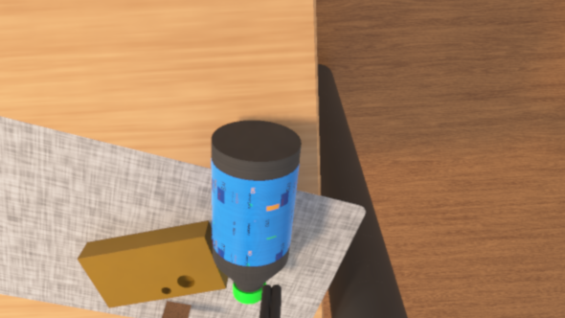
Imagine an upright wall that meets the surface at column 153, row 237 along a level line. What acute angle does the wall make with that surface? 0°
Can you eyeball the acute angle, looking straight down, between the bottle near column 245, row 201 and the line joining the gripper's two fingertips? 85°
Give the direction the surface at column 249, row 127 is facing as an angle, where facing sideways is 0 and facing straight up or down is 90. 0°
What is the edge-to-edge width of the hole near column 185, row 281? 17 mm
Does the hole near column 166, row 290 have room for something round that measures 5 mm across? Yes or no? yes
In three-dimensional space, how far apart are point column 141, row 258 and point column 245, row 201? 144 mm
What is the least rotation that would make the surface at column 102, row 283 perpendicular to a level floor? 90°
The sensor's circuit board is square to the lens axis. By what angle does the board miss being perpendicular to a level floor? 60°
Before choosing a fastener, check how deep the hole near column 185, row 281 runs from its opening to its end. 8 mm
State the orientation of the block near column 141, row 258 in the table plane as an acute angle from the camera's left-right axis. 13°
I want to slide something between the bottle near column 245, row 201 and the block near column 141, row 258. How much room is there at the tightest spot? 8 mm
